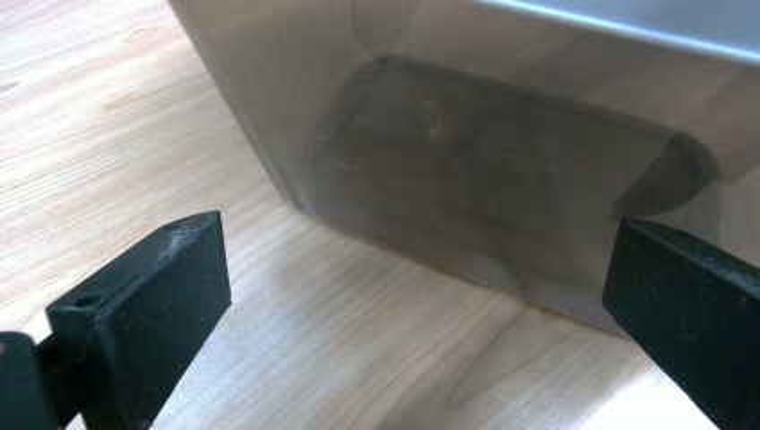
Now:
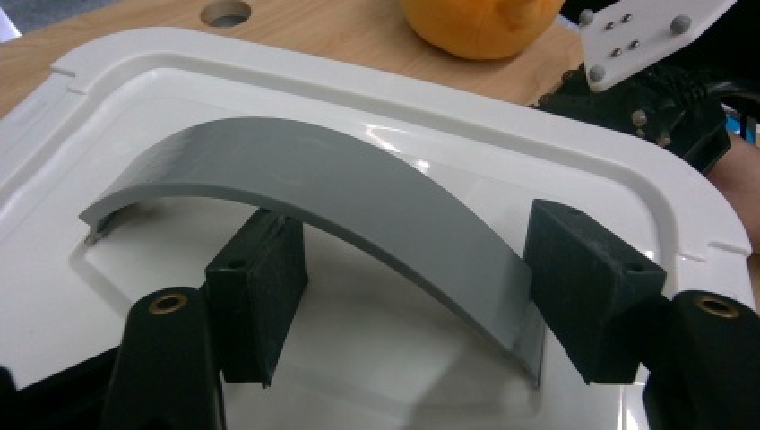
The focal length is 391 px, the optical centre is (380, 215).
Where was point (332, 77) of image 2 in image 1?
out of view
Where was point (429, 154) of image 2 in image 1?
out of view
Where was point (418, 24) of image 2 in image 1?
out of view
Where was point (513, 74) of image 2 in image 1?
out of view
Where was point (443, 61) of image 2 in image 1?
out of view
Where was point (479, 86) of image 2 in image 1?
out of view
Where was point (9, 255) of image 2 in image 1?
out of view
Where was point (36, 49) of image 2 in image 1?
out of view
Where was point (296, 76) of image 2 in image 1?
out of view
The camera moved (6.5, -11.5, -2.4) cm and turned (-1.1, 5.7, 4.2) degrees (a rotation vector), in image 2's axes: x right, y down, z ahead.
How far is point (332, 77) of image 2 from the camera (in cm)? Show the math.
Match in image 1: out of view, so can't triangulate
Estimated depth ~ 15.3 cm
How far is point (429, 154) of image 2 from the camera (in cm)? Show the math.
Match in image 1: out of view, so can't triangulate
Estimated depth ~ 13.9 cm
